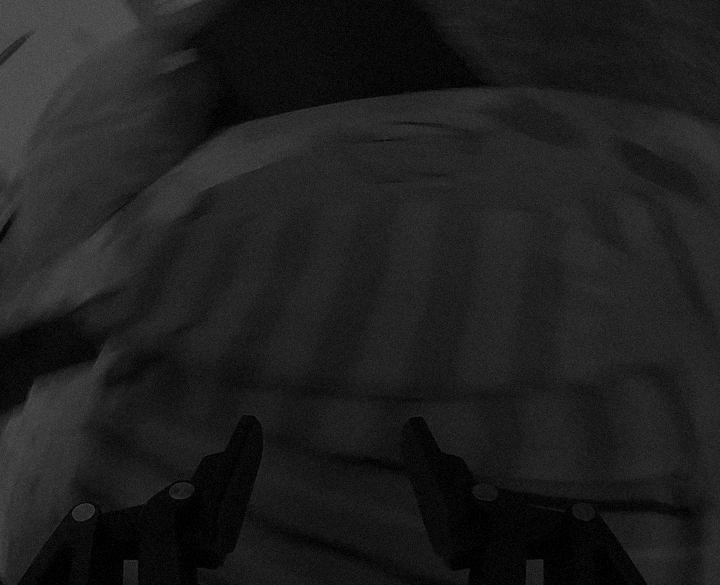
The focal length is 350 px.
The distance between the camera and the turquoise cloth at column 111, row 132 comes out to 31.9 centimetres.
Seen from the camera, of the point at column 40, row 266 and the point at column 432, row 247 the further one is the point at column 40, row 266.
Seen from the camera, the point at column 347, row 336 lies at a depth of 16.0 centimetres.
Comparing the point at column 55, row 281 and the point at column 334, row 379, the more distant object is the point at column 55, row 281.
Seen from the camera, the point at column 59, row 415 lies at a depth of 21.5 centimetres.
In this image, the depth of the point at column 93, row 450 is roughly 15.5 centimetres.
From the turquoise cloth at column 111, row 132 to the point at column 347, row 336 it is 40.9 centimetres.
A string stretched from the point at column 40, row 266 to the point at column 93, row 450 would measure 47.7 centimetres.
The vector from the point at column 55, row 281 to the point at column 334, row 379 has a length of 48.3 centimetres.
